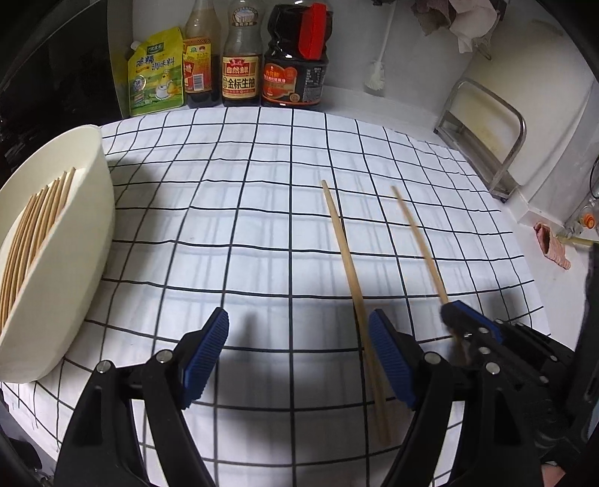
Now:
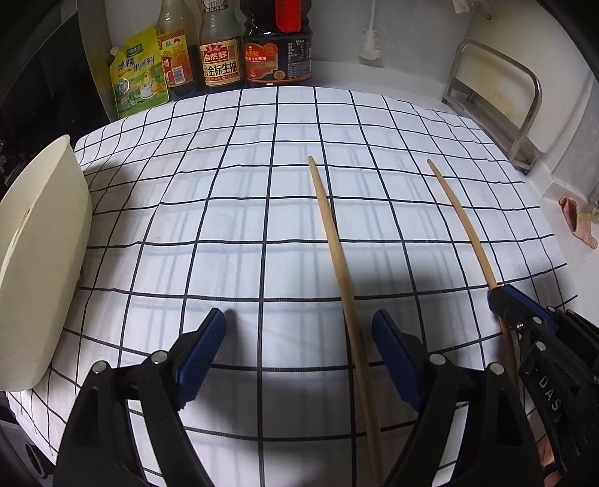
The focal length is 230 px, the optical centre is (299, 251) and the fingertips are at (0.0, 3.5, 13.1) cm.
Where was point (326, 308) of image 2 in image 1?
[341, 304]
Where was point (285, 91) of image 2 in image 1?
[300, 115]
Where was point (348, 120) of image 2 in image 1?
[353, 148]
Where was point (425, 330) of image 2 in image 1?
[415, 329]
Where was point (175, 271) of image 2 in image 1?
[211, 270]
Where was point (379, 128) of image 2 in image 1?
[379, 158]
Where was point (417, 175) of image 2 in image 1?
[409, 202]
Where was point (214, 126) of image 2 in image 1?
[234, 139]
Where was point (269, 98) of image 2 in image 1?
[285, 120]
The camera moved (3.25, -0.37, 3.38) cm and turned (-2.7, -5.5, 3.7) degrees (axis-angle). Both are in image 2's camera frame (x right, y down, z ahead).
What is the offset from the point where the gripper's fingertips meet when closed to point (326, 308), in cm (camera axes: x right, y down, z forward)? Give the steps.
Same point in image 1: (341, 304)
Lens distortion: small
With the camera's turn undone = (341, 304) rotated by (2.7, 5.5, -3.7) degrees = (367, 290)
Parallax in x = 367 - 326 = 41 px
Pixels from centre = 367 - 299 = 68 px
Depth = (focal length × move right - pixels from centre × move ahead) / parallax = (230 × 3.25 - 68 × 3.38) / 41 = (747.5 - 229.84) / 41 = 517.66 / 41 = 12.6 cm
Right of the camera = (x - centre x) × depth / focal length = (326 - 299) × 12.6 / 230 = 1.5 cm
Down from the camera = (y - centre y) × depth / focal length = (308 - 251) × 12.6 / 230 = 3.1 cm
Offset = (right, down, depth) - fingertips = (1.5, 3.1, 12.6) - (0.0, 3.5, 13.1) = (1.5, -0.4, -0.5) cm
Between the fingers? yes
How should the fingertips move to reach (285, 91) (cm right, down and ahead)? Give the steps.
Same point in image 1: (300, 115)
Lens distortion: significant, but it mostly cancels in the depth
With the camera's turn undone = (300, 115) rotated by (2.7, 5.5, -3.7) degrees = (313, 99)
Parallax in x = 313 - 285 = 28 px
Pixels from centre = 313 - 299 = 14 px
Depth = (focal length × move right - pixels from centre × move ahead) / parallax = (230 × 3.25 - 14 × 3.38) / 28 = (747.5 - 47.32) / 28 = 700.18 / 28 = 25.0 cm
Right of the camera ≈ -1.8 cm
Down from the camera ≈ -21.1 cm
Offset = (right, down, depth) - fingertips = (-1.8, -21.1, 25.0) - (0.0, 3.5, 13.1) = (-1.8, -24.6, 11.9) cm
Between the fingers? no
